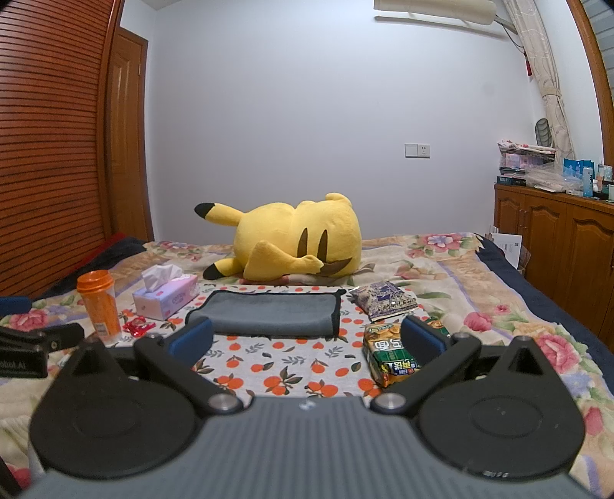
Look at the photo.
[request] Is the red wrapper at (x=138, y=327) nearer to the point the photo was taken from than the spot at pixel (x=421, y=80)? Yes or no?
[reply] yes
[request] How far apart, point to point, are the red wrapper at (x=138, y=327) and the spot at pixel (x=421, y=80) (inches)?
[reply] I get 78.9 inches.
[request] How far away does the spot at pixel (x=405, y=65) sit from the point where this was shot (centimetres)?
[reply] 153.4 centimetres from the camera.
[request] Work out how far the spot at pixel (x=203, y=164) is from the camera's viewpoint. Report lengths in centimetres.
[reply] About 186.4 centimetres from the camera.
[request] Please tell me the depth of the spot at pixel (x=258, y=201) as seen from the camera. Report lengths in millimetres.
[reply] I'd estimate 1893 millimetres.
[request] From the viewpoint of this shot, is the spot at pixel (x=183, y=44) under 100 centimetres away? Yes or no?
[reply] no
